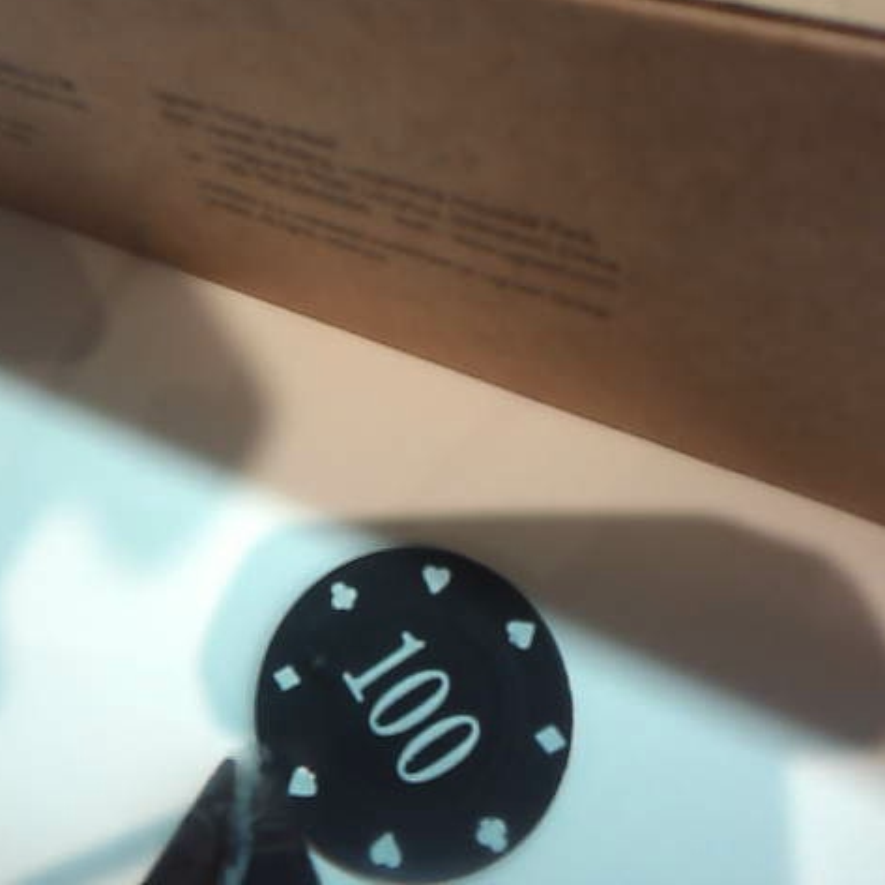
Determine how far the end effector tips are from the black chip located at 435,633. 1.0 in from the fingertips.
